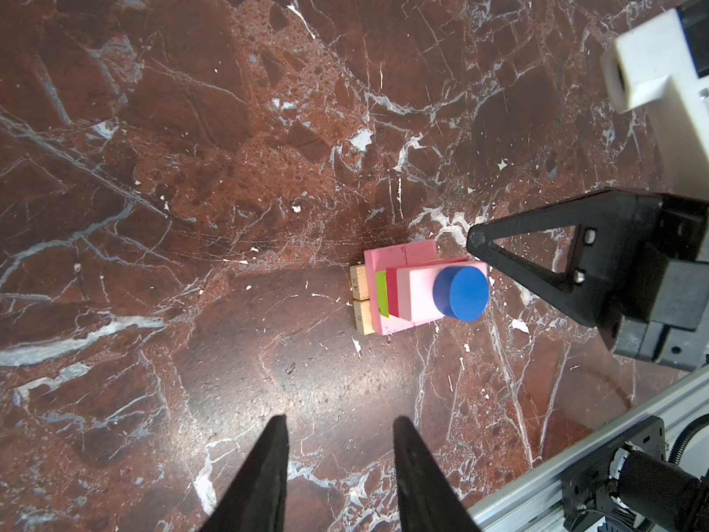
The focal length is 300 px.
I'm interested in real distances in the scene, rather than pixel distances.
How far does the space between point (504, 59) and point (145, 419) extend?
42.5 cm

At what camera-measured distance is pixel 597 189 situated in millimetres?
374

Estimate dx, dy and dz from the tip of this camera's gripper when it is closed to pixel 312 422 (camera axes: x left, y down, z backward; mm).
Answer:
(30, 64, -139)

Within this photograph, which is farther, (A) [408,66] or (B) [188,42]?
(A) [408,66]

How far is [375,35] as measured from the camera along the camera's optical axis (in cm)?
24.9

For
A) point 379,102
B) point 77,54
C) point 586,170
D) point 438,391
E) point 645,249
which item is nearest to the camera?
point 645,249

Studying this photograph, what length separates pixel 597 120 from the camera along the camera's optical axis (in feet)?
1.220

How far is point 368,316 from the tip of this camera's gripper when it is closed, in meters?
0.143

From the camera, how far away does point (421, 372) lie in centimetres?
27.4

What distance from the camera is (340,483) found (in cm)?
24.4

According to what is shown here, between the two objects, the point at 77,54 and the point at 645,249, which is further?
the point at 77,54

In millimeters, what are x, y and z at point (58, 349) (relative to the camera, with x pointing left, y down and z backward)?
(174, 46, -170)

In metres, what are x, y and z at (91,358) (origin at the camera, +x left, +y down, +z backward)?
(0.160, 0.053, -0.176)

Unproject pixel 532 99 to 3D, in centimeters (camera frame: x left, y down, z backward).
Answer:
(-19.0, -16.7, -32.6)

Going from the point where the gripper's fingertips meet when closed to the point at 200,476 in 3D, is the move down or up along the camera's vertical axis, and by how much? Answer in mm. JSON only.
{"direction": "down", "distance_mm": 84}

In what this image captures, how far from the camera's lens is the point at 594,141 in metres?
0.371

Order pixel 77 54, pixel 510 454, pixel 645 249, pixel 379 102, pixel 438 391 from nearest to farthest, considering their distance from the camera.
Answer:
pixel 645 249
pixel 77 54
pixel 379 102
pixel 438 391
pixel 510 454

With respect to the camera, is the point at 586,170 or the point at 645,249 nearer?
the point at 645,249

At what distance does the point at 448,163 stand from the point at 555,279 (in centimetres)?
14.0

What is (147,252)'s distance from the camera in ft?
0.613

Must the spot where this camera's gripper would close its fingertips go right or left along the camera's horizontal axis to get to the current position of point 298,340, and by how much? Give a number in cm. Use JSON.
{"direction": "left", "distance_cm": 4.0}

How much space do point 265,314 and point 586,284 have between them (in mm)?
200

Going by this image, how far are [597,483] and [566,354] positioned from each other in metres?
0.151

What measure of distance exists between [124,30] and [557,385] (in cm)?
48.9

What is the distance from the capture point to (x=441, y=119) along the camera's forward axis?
0.912 ft

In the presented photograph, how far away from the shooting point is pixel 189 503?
0.199 meters

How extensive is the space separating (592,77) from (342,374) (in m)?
0.436
